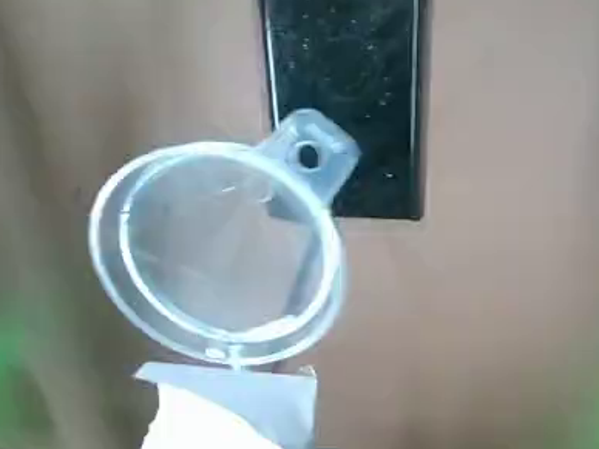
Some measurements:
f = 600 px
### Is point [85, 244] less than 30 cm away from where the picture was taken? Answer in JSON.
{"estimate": false}

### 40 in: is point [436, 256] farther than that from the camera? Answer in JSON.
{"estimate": false}

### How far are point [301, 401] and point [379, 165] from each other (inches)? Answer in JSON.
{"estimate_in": 14.9}

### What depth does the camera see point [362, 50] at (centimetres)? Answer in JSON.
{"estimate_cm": 48.0}

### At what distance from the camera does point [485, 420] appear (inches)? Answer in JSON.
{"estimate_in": 25.1}

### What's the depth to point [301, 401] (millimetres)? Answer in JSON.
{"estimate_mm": 159}

